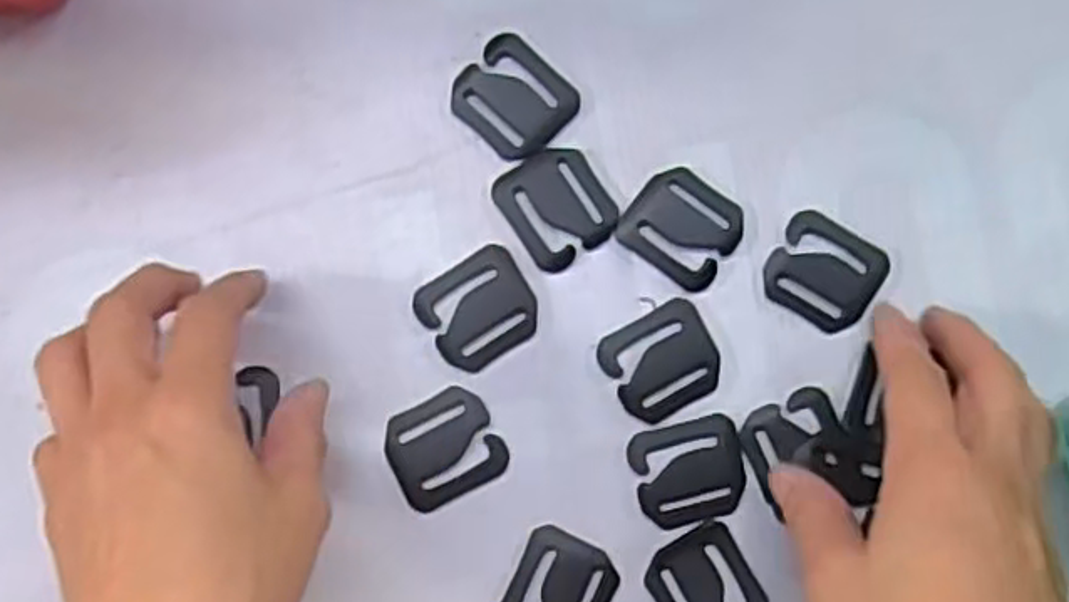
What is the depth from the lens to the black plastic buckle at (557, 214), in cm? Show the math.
Edge pixels: (529, 157), (592, 249)
Real size across the line of sight: about 3.9 cm
Size in the image = sqrt((592 - 529)^2 + (249 - 157)^2) = 112 px
Focal length: about 1050 px
Depth = focal length * real size / size in the image = 1050 * 3.9 / 112 = 36.6 cm
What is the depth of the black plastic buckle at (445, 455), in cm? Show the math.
Edge pixels: (390, 469), (490, 418)
Real size across the line of sight: about 3.9 cm
Size in the image = sqrt((490 - 390)^2 + (469 - 418)^2) = 112 px
Depth = focal length * real size / size in the image = 1050 * 3.9 / 112 = 36.6 cm
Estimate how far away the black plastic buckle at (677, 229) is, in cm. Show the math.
Edge pixels: (642, 189), (731, 253)
Real size across the line of sight: about 3.9 cm
Size in the image = sqrt((731 - 642)^2 + (253 - 189)^2) = 110 px
Depth = focal length * real size / size in the image = 1050 * 3.9 / 110 = 37.2 cm
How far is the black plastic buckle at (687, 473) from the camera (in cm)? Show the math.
Edge pixels: (637, 493), (744, 466)
Real size across the line of sight: about 3.9 cm
Size in the image = sqrt((744 - 637)^2 + (493 - 466)^2) = 110 px
Depth = focal length * real size / size in the image = 1050 * 3.9 / 110 = 37.2 cm
